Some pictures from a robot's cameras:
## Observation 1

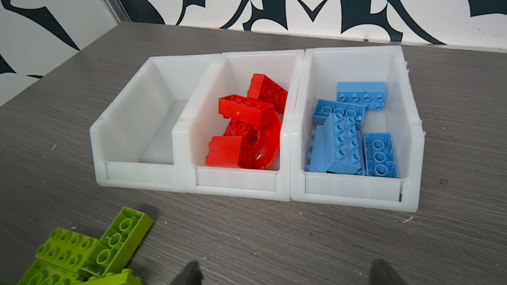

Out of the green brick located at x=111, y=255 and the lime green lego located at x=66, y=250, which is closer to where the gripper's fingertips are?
green brick
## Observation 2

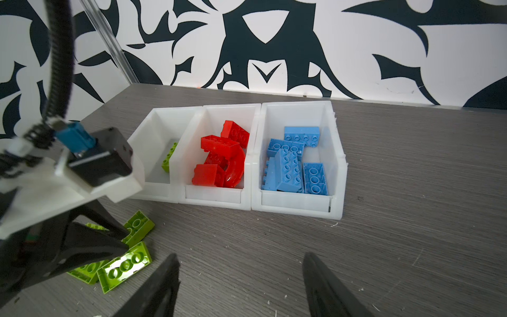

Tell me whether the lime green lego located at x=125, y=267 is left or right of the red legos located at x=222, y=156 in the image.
left
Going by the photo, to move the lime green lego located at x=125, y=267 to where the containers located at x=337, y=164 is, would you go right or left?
right
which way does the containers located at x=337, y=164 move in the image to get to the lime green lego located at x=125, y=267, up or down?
down
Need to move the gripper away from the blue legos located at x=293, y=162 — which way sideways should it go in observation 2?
left
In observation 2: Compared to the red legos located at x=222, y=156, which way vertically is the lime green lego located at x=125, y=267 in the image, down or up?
down
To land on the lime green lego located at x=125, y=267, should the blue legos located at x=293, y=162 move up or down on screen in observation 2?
down
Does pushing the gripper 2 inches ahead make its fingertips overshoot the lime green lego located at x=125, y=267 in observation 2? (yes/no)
No.
